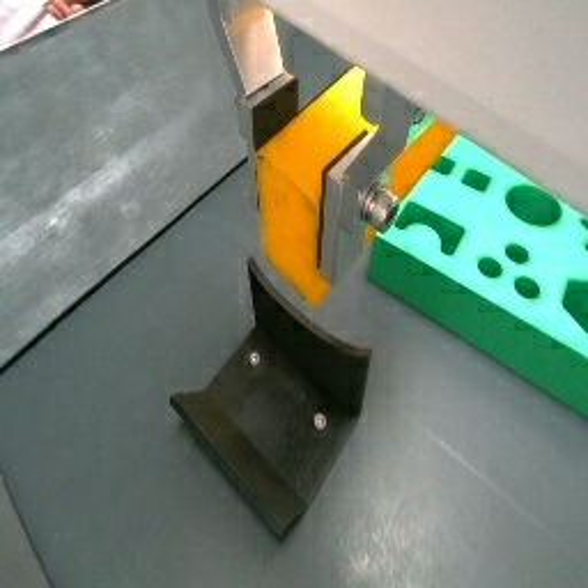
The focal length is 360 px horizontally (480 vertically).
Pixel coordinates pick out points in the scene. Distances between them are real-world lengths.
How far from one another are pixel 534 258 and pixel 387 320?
0.454 ft

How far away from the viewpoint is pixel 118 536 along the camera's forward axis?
0.275 m

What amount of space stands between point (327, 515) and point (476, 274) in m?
0.203

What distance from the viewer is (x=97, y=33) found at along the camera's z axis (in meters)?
0.427

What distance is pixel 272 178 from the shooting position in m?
0.140

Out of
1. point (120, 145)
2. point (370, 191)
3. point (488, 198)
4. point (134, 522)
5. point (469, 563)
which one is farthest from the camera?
point (120, 145)

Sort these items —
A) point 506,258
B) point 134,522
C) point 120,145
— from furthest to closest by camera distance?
1. point 120,145
2. point 506,258
3. point 134,522

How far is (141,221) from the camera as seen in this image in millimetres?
427

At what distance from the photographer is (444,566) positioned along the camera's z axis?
0.832ft

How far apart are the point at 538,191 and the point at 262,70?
36.7cm

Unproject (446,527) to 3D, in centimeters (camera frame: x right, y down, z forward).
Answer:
(11.9, 13.1, 26.6)

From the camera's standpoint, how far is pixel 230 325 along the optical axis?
36.9cm

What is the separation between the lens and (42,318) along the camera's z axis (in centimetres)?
37.0

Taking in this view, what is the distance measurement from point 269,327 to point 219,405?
7.0cm

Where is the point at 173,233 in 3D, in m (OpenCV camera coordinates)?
(-0.141, -0.057, 0.444)

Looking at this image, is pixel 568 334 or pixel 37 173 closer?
pixel 568 334

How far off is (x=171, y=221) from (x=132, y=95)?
12.5 cm

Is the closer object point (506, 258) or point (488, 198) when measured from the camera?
point (506, 258)

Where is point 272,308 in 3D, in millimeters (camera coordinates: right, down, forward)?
(-14, 10, 320)

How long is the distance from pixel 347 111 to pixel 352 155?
0.106ft

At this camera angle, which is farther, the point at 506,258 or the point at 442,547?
the point at 506,258

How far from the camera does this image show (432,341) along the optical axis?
0.347 meters

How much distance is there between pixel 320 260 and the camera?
0.146m
